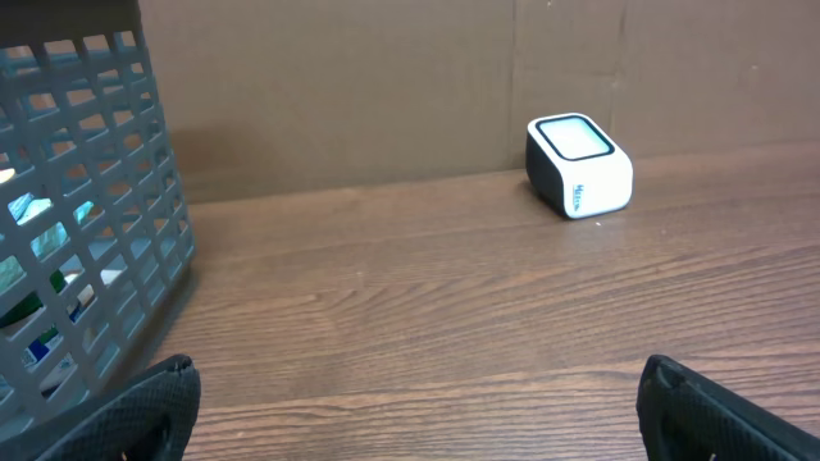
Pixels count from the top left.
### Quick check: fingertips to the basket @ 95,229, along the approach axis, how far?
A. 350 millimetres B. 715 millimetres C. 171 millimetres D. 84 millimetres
C. 171 millimetres

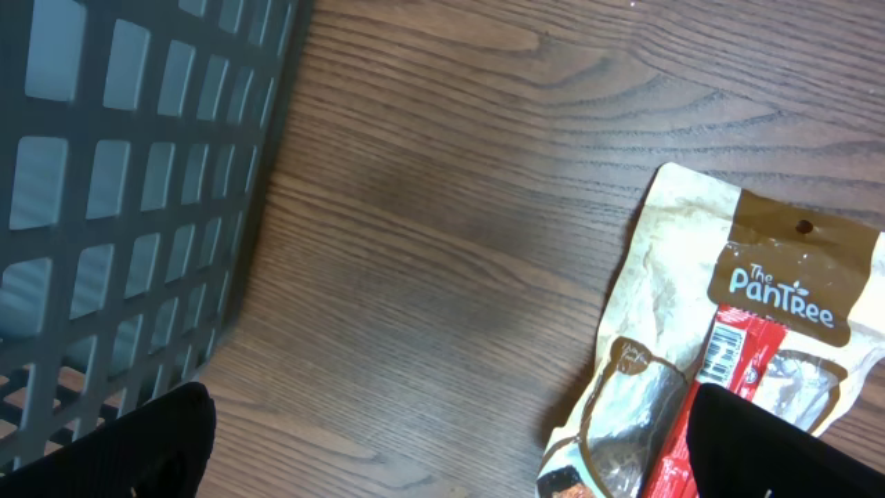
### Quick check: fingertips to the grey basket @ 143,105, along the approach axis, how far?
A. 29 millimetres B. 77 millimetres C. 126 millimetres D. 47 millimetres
B. 77 millimetres

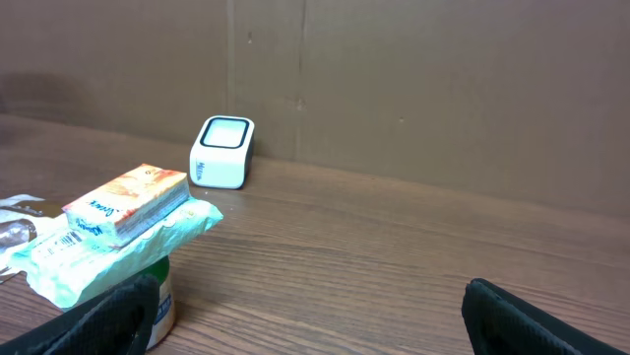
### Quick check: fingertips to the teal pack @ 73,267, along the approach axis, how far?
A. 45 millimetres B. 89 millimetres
B. 89 millimetres

